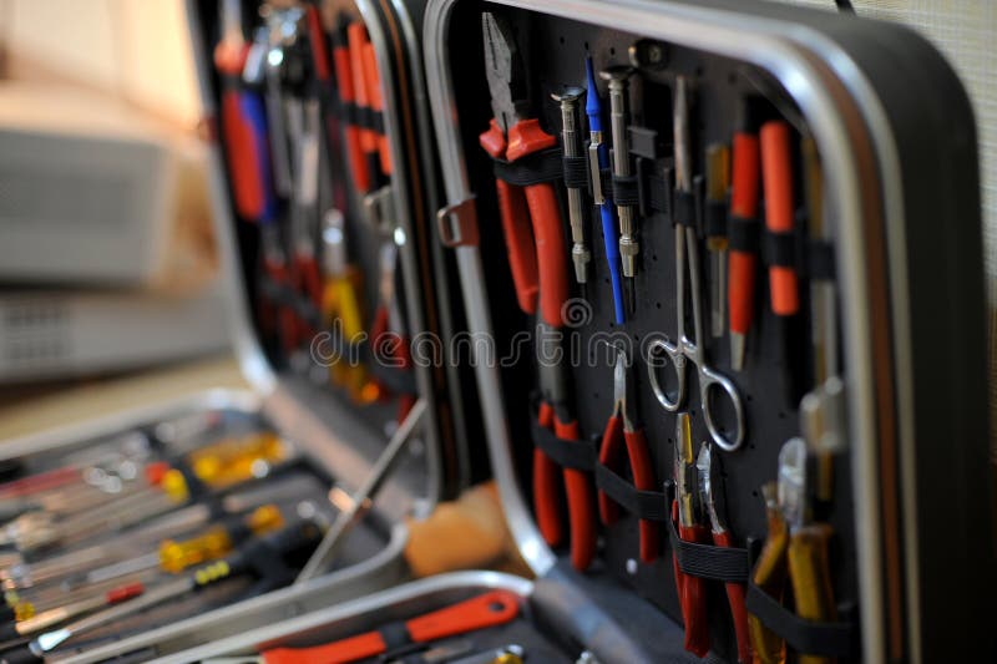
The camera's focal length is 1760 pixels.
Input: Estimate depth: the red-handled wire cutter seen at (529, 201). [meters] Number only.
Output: 1.009
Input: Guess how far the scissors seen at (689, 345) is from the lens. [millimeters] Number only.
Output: 926
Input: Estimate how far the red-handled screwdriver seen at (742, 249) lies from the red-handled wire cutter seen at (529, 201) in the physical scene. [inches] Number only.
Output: 7.8
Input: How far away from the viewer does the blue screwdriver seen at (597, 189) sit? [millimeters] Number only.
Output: 950
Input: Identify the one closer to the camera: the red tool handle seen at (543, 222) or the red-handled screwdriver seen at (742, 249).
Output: red-handled screwdriver
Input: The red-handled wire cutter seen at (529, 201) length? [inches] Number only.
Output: 7.1
